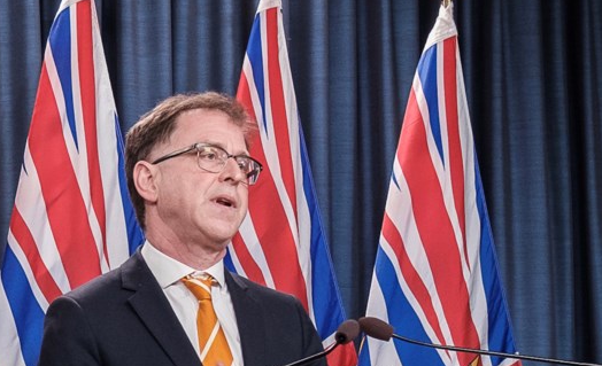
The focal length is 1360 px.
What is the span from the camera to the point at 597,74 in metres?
4.78

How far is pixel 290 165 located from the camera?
4.08 m

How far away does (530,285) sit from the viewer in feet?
15.2

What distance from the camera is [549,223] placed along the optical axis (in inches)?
184

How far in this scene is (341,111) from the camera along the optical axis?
455 centimetres

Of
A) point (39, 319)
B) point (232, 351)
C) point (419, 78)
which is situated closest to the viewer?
point (232, 351)

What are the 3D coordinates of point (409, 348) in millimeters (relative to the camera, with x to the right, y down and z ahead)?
(325, 496, 4068)

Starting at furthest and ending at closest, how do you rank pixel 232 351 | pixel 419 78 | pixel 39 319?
pixel 419 78, pixel 39 319, pixel 232 351

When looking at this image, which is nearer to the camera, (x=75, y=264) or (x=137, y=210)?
(x=137, y=210)

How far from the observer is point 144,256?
2518 millimetres

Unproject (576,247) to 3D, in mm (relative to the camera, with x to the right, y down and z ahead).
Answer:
(961, 226, 4776)

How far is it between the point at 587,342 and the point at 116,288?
2710 mm

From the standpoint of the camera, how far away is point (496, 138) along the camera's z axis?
4672 millimetres

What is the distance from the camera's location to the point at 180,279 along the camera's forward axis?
8.14ft

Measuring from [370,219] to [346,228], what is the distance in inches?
4.2

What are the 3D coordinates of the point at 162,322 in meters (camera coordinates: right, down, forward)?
(-0.24, 0.24, 2.36)

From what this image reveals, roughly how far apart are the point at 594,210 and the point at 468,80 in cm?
62

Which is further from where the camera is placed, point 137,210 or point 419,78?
point 419,78

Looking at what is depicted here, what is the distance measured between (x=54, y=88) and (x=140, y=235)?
48 centimetres

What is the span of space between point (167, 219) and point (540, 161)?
7.93 feet

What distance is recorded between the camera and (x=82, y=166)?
3765mm

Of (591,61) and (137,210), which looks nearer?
(137,210)

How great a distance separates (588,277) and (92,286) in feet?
8.86
